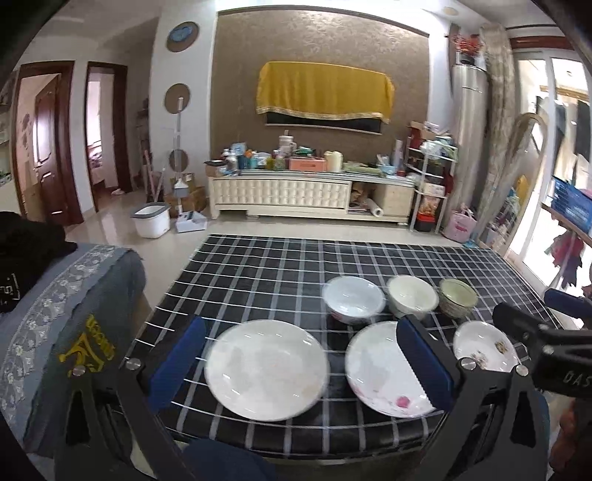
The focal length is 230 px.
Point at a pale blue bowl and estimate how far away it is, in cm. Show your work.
Position in the image: (353, 299)
Endpoints: (343, 275), (364, 319)
Apparent size = sqrt((364 - 343)^2 + (319 - 275)^2) = 49 px
True size ≈ 9.6 cm
Depth = focal length * true size / apparent size = 230 * 9.6 / 49 = 45.1 cm
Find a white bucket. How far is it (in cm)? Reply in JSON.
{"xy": [151, 219], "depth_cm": 138.4}
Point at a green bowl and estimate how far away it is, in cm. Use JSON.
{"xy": [458, 296], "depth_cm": 43.6}
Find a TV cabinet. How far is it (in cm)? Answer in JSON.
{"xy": [296, 192], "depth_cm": 172.9}
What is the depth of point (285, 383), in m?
0.288
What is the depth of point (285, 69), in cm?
145.2
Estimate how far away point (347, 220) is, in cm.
192.5
